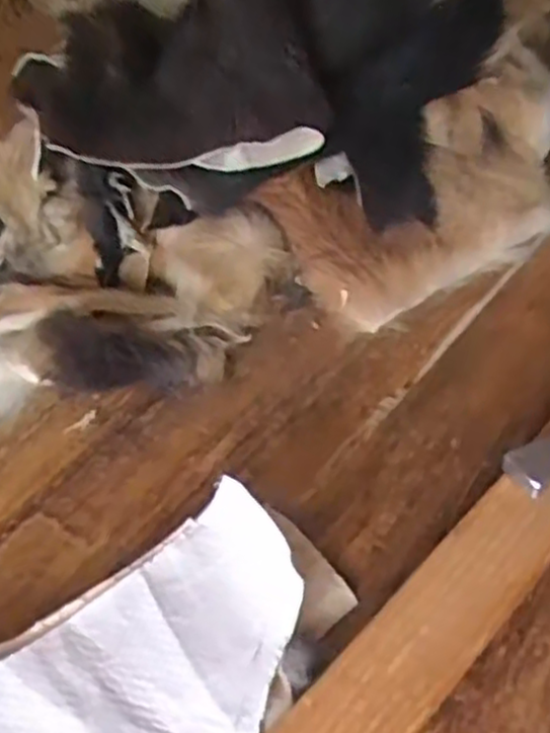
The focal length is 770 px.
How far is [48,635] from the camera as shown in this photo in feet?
1.239

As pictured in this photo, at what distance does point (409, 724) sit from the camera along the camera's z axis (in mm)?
334

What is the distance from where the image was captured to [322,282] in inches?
20.66

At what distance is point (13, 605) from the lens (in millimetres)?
418

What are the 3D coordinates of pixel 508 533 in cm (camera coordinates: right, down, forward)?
(11.7, 8.3, 39.0)

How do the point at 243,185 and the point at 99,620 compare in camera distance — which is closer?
the point at 99,620

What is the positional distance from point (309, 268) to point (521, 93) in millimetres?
240

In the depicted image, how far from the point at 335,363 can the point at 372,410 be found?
48 mm

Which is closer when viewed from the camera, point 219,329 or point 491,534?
point 491,534

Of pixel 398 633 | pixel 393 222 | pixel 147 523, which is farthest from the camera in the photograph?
pixel 393 222

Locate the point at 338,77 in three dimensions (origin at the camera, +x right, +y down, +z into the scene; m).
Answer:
(0.045, -0.205, 0.533)

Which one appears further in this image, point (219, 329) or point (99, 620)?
point (219, 329)

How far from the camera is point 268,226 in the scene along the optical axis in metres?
0.531

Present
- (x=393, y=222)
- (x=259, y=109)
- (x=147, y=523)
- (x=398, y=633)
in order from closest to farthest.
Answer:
(x=398, y=633), (x=147, y=523), (x=259, y=109), (x=393, y=222)

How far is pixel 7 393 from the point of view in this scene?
0.521 m

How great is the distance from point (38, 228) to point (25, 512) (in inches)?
9.17

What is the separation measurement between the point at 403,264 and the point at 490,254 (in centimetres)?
6.7

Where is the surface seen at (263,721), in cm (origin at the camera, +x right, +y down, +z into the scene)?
(-0.5, 15.5, 34.6)

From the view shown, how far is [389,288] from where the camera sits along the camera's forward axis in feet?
1.699

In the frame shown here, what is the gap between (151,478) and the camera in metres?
0.465

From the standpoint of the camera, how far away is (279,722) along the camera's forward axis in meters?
0.340

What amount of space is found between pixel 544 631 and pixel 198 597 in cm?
16.5

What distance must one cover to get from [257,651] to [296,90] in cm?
34.0
